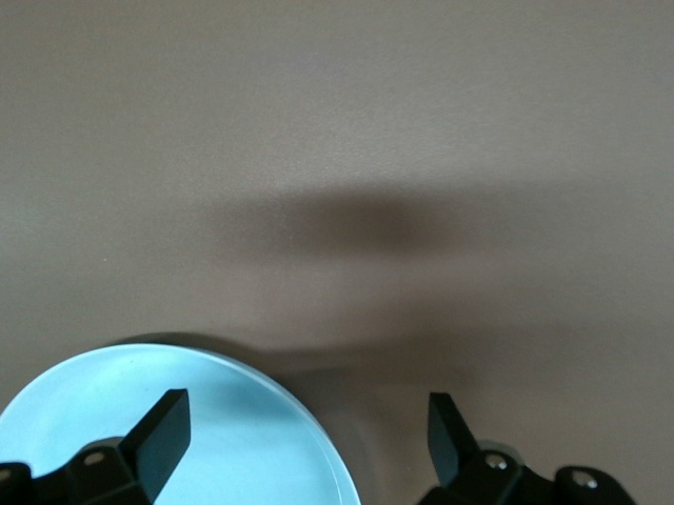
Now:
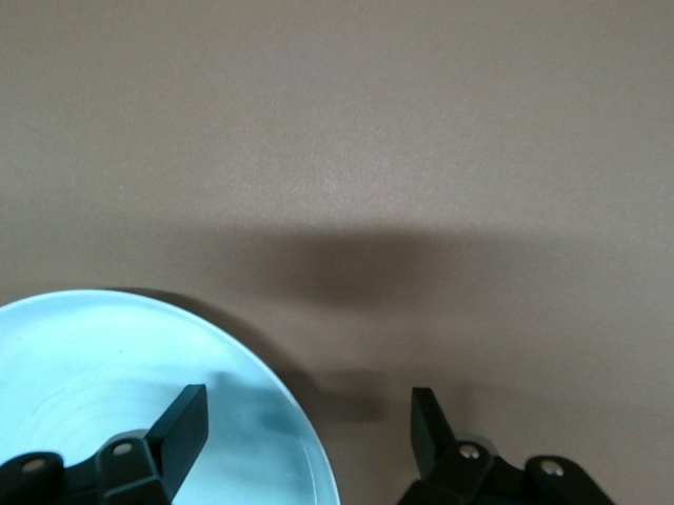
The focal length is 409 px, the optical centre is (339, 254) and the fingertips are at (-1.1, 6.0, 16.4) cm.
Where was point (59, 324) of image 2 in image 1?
[84, 388]
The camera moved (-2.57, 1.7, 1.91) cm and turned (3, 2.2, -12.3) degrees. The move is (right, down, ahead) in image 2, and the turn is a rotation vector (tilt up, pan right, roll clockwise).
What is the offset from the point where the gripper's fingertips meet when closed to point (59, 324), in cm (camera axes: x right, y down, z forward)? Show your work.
Match in image 1: (84, 388)
Lens distortion: small
With the camera's turn undone = (84, 388) rotated by (-3, -2.2, 12.3) degrees = (31, 354)
Parallax in y = 354 - 324 = 30 px
Pixels from centre = 354 - 254 = 100 px
Depth = (focal length × move down - pixels from centre × move ahead) / parallax = (409 × 1.7 - 100 × 1.91) / 30 = (695.3 - 191) / 30 = 504.3 / 30 = 16.8 cm
Right of the camera ≈ -11.7 cm
Down from the camera ≈ 2.9 cm
From the fingertips = (right, down, depth) - fingertips = (-11.7, 2.9, 16.8) - (-1.1, 6.0, 16.4) = (-10.6, -3.1, 0.4) cm
Would the fingertips close on that exact spot? no
